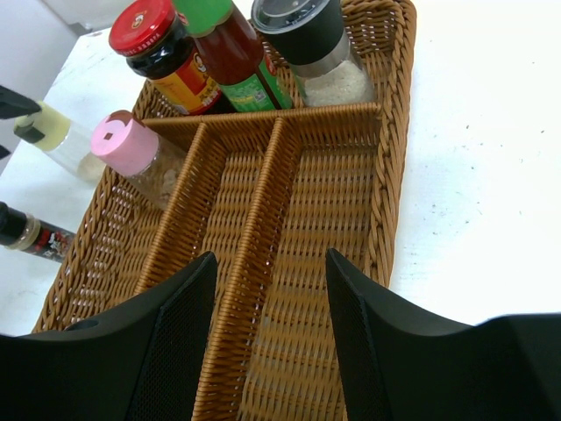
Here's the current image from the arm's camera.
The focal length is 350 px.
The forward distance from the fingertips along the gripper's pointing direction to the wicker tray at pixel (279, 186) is 12.8 cm.
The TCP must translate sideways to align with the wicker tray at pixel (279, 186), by 0.3 cm right.
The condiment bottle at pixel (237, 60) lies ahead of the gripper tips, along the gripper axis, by 18.8 cm.
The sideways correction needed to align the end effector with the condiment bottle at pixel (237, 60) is 3.0 cm left.
